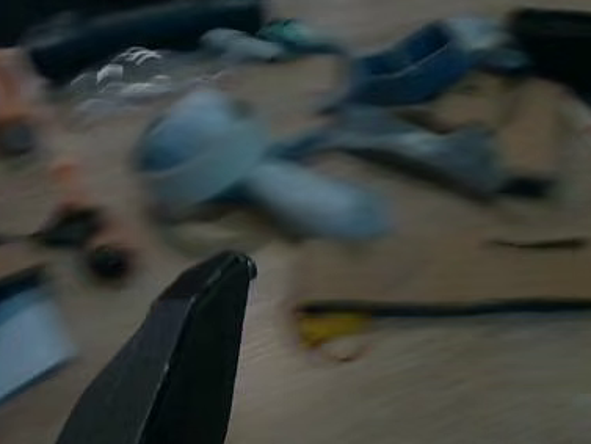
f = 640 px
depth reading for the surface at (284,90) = 19 in
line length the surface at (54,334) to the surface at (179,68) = 10 in
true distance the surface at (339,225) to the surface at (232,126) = 3 in
